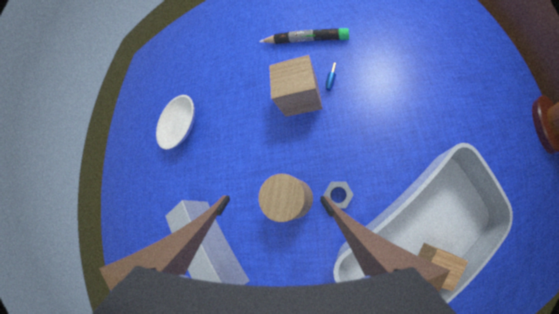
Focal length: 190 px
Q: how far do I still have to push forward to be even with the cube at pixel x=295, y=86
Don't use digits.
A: sixty-four millimetres
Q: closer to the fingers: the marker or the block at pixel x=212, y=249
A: the block
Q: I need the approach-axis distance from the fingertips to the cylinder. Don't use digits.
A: thirty-two millimetres
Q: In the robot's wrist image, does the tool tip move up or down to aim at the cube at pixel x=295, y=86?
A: up
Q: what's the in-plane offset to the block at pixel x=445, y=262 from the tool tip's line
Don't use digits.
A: one hundred forty-five millimetres to the right and fifty-six millimetres down
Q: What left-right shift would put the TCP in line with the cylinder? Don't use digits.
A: nine millimetres to the right
